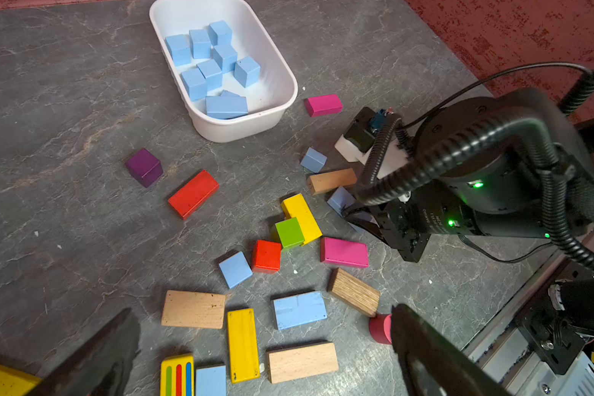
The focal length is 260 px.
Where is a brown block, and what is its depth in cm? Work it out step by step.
Pixel: (190, 309)
Edges: (164, 307), (224, 312)
Size in the image = √((224 − 164)² + (312 − 307)²) = 60 px
Actual size ≈ 5.9 cm
Depth = focal length × actual size / size in the image = 260 × 5.9 / 60 = 25.6 cm
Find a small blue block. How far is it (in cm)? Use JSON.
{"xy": [195, 83], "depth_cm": 38.0}
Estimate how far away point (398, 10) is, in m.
0.669
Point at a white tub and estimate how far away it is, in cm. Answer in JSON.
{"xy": [180, 13], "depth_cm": 42.1}
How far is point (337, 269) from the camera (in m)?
0.324
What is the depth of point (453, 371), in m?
0.065
